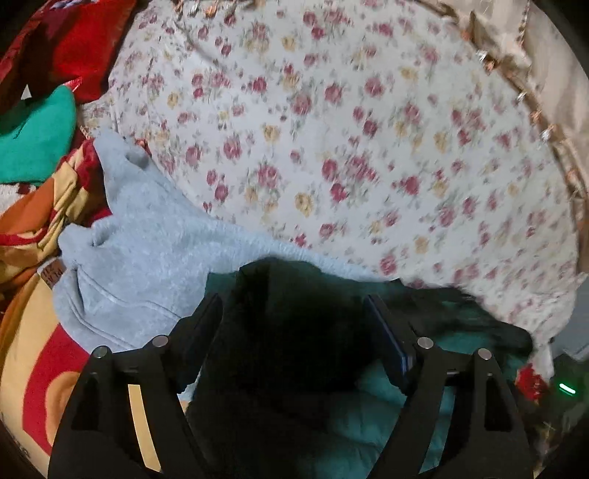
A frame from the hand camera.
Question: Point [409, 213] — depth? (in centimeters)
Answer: About 27.8cm.

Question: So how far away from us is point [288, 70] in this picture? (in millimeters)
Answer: About 258mm.

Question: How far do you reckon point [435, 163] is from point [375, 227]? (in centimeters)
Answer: About 13.1cm.

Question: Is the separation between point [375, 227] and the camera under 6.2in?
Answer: No.

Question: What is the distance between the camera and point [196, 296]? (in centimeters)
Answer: About 20.3cm.

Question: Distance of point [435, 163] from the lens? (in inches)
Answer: About 10.1in.

